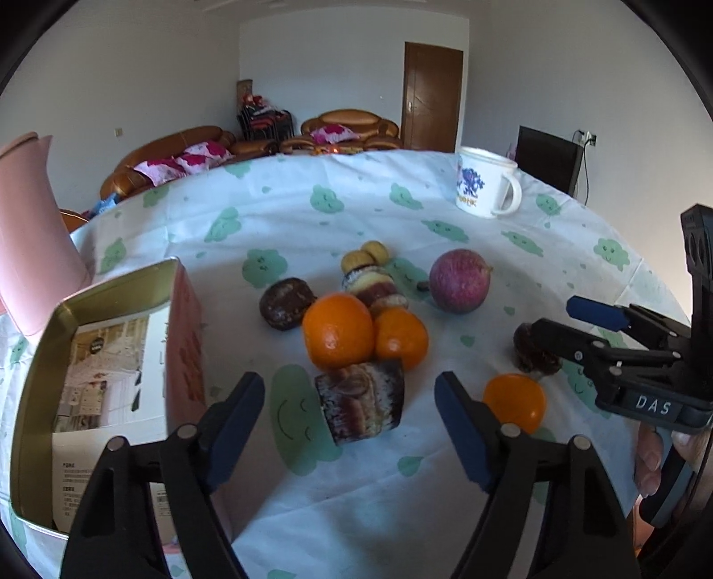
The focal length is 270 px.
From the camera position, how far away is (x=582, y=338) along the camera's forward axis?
0.350ft

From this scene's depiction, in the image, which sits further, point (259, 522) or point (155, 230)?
point (155, 230)

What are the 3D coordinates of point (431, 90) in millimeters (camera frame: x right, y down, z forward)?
(1231, -3207, 2998)

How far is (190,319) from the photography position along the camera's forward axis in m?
0.167

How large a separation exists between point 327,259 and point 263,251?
0.230 ft

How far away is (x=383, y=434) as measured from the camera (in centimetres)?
13.5

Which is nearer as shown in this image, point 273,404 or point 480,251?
point 273,404

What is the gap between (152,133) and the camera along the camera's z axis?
1.912 meters

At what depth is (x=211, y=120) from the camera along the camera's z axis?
9.126 feet

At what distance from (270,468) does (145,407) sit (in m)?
0.096

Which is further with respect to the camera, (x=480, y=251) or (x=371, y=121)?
(x=371, y=121)

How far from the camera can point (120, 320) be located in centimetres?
18.5

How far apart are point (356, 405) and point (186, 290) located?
14.6 centimetres

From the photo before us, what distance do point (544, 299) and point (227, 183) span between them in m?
0.421

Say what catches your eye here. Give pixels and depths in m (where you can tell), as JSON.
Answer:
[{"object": "open gold-lined tin box", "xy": [103, 392]}, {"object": "cloud-print tablecloth", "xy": [312, 213], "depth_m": 0.343}]

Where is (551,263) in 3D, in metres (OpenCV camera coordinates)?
(0.260, -0.053, 0.276)

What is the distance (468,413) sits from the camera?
7.9 centimetres

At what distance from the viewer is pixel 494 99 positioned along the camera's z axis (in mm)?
2208
